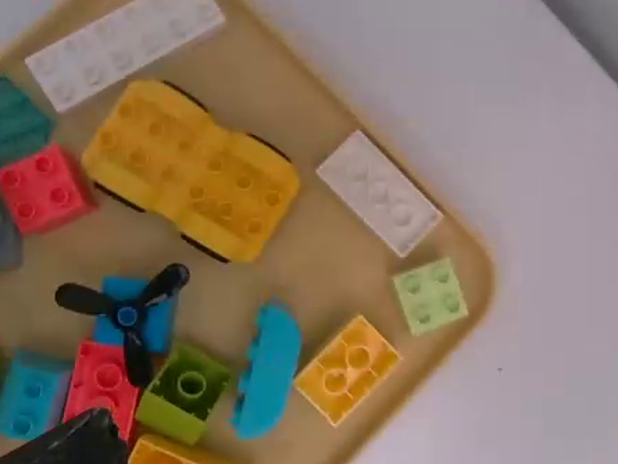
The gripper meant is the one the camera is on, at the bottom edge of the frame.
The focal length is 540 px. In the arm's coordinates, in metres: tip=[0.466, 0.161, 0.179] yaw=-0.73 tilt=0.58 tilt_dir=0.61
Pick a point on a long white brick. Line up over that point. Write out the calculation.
Long white brick: at (125, 40)
Going straight down, the gripper lands at: (325, 353)
Gap right in the picture ≈ -0.102 m
Gap up in the picture ≈ 0.159 m
Picture right, in the arm's axes = (cos(yaw), sin(yaw)) = (cos(-0.73), sin(-0.73)) = (0.745, -0.667)
Picture up, in the arm's axes = (-sin(yaw), cos(yaw)) = (0.667, 0.745)
Move = gap right * picture right + gap up * picture up = -0.102 * (0.745, -0.667) + 0.159 * (0.667, 0.745) = (0.030, 0.186) m
Goal = tip + move = (0.466, 0.161) + (0.030, 0.186) = (0.496, 0.347) m
Length of the move = sqrt(0.030^2 + 0.186^2) = 0.188 m
Already lined up (within 0.02 m)? 0.188 >= 0.02, so no
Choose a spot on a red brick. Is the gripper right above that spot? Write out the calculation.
Red brick: at (45, 186)
Going straight down, the gripper lands at: (325, 353)
Gap right in the picture ≈ -0.134 m
Gap up in the picture ≈ 0.081 m
Picture right, in the arm's axes = (cos(yaw), sin(yaw)) = (cos(-0.73), sin(-0.73)) = (0.745, -0.667)
Picture up, in the arm's axes = (-sin(yaw), cos(yaw)) = (0.667, 0.745)
Move = gap right * picture right + gap up * picture up = -0.134 * (0.745, -0.667) + 0.081 * (0.667, 0.745) = (-0.046, 0.150) m
Goal = tip + move = (0.466, 0.161) + (-0.046, 0.150) = (0.420, 0.311) m
Length of the move = sqrt((-0.046)^2 + 0.150^2) = 0.157 m
Lined up (within 0.02 m)? 0.157 >= 0.02, so no
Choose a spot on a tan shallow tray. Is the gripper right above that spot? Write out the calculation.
Tan shallow tray: at (324, 247)
Going straight down, the gripper lands at: (325, 353)
Gap right in the picture ≈ 0.000 m
Gap up in the picture ≈ 0.055 m
Picture right, in the arm's axes = (cos(yaw), sin(yaw)) = (cos(-0.73), sin(-0.73)) = (0.745, -0.667)
Picture up, in the arm's axes = (-sin(yaw), cos(yaw)) = (0.667, 0.745)
Move = gap right * picture right + gap up * picture up = 0.000 * (0.745, -0.667) + 0.055 * (0.667, 0.745) = (0.037, 0.041) m
Goal = tip + move = (0.466, 0.161) + (0.037, 0.041) = (0.503, 0.202) m
Length of the move = sqrt(0.037^2 + 0.041^2) = 0.055 m
Lined up (within 0.02 m)? 0.055 >= 0.02, so no
